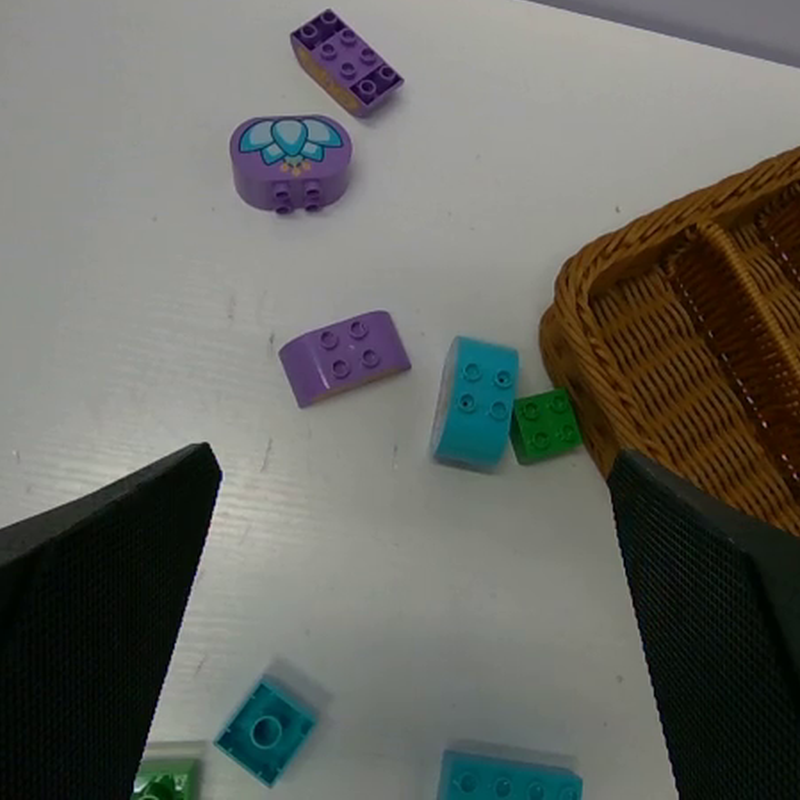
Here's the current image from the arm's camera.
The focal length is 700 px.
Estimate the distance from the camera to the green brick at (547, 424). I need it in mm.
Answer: 361 millimeters
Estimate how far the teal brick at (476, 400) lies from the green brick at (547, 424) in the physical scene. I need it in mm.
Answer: 49 millimeters
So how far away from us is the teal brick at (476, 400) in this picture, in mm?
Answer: 333 millimeters
